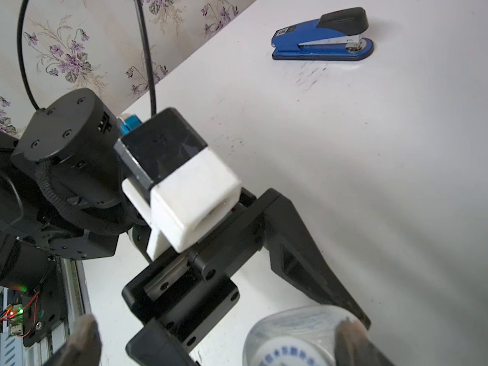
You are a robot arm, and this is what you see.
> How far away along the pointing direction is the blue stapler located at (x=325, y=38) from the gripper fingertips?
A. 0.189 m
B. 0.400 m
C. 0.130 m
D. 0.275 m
B
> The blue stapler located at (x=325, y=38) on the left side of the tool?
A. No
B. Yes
A
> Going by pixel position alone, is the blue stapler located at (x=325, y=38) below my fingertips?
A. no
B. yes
A
